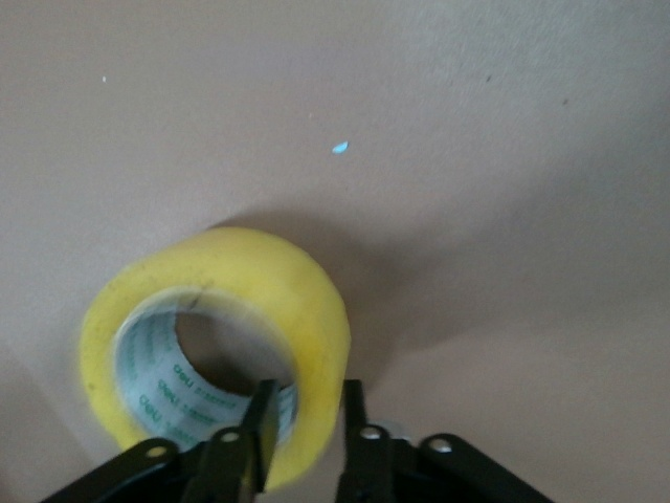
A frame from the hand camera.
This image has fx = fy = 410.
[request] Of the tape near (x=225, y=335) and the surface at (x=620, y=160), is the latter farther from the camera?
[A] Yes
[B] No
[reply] B
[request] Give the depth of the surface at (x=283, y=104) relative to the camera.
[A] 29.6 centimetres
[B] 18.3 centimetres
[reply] B
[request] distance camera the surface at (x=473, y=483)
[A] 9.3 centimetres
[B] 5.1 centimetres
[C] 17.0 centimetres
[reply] A
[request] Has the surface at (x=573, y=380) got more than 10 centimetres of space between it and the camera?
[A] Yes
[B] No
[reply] A
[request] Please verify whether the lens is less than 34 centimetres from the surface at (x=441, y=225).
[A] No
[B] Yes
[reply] B
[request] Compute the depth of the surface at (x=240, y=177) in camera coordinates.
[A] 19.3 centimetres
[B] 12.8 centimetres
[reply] A
